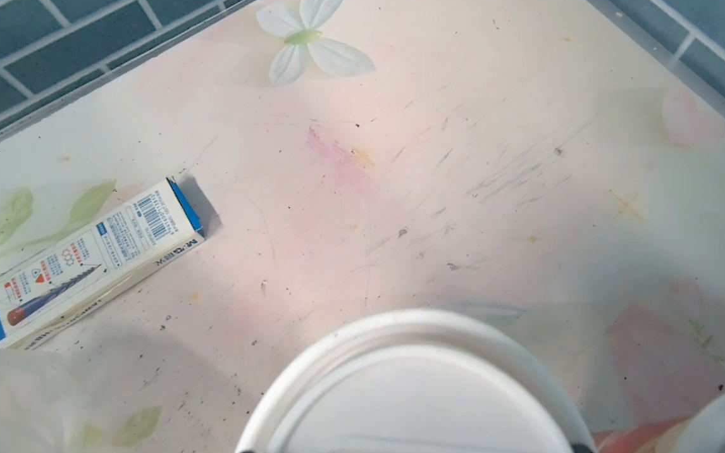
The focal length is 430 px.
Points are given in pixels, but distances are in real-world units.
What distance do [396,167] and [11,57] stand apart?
32.5 cm

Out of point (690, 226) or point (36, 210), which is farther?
point (36, 210)

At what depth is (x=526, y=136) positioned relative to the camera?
327 mm

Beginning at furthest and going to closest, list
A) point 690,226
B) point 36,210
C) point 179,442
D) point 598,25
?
point 598,25
point 36,210
point 690,226
point 179,442

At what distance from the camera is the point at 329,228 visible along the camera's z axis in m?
0.311

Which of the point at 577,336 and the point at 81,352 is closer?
the point at 577,336

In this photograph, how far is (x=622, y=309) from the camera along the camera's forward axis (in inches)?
10.77

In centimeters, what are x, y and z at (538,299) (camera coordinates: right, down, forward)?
(12.1, 4.6, 28.1)

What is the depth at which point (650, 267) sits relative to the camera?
0.282 metres

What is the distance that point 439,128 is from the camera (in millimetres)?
336

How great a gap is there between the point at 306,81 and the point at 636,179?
27.0cm

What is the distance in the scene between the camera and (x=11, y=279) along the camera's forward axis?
297 millimetres

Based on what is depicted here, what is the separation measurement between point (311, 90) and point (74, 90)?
9.34 inches

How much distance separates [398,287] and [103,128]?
0.261m

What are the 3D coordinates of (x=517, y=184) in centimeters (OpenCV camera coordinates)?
(11.9, -3.0, 31.3)

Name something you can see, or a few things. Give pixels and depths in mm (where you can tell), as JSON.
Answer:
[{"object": "pen box", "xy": [52, 276], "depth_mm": 295}, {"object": "white lid", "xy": [412, 388]}]

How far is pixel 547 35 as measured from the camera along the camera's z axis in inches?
14.20

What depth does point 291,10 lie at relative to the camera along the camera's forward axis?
387mm
